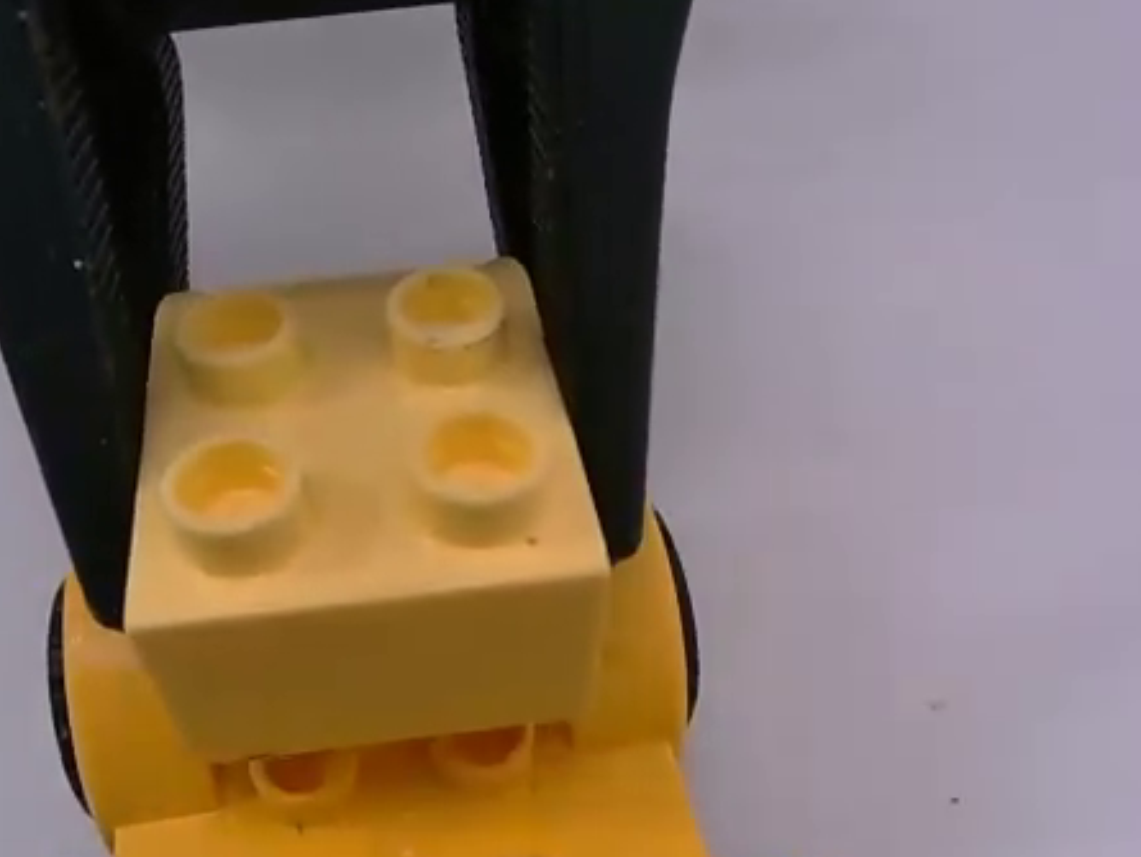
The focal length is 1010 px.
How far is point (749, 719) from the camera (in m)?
0.12
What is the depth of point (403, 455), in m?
0.07
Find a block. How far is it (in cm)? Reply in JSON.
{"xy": [365, 493], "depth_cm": 7.3}
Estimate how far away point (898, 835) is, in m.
0.11
